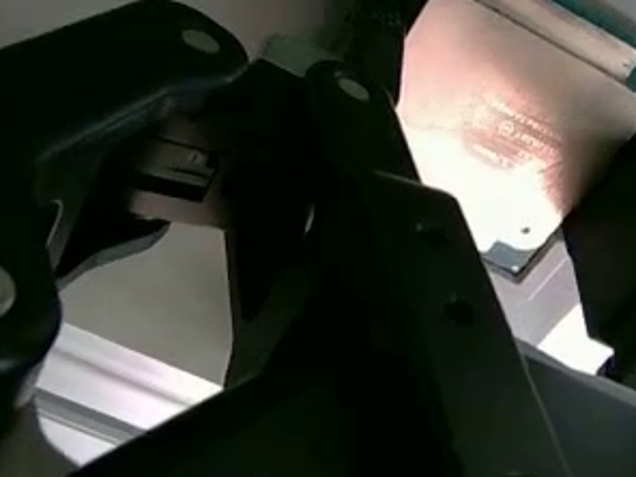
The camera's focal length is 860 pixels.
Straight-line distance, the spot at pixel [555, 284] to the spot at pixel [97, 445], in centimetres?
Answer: 13.5 centimetres
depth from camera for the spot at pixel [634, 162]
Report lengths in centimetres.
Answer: 13.5 centimetres
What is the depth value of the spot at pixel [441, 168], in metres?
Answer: 0.145 metres
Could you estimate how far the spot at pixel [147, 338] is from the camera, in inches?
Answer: 8.2 inches
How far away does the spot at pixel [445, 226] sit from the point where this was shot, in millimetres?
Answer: 91 millimetres
